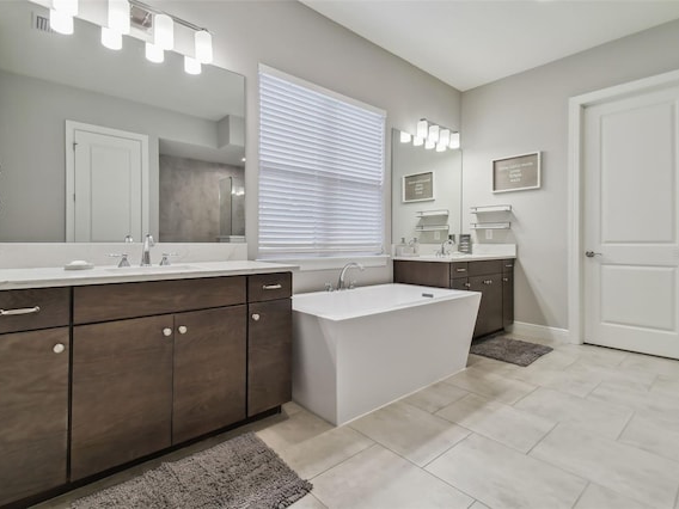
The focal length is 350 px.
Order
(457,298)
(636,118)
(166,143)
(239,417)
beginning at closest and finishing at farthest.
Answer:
(239,417) → (166,143) → (457,298) → (636,118)

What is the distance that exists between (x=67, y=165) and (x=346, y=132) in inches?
81.0

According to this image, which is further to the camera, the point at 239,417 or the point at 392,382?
the point at 392,382

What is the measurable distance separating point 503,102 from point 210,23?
10.4ft

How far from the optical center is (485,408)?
2.10 meters

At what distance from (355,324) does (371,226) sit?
159 centimetres

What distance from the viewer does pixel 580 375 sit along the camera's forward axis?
2.63 m

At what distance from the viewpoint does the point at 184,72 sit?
7.08 feet

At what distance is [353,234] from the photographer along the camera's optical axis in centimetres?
316

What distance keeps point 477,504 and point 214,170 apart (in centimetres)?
221

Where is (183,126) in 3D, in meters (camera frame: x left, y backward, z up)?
(0.98, -2.17, 0.81)

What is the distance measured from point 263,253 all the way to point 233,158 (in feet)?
2.28

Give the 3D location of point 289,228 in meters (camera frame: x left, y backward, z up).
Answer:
(0.39, -2.70, 0.20)

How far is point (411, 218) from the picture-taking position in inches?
144

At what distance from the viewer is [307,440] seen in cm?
173

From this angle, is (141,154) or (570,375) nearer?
(141,154)

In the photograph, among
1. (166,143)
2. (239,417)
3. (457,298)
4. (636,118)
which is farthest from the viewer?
(636,118)

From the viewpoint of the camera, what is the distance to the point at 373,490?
54.5 inches

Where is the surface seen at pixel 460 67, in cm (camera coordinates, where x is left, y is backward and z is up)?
(-128, -371, 198)

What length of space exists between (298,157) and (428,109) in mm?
1927

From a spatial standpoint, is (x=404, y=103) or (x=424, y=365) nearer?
(x=424, y=365)

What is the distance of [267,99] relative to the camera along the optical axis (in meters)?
2.55

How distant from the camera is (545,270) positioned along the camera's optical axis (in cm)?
365
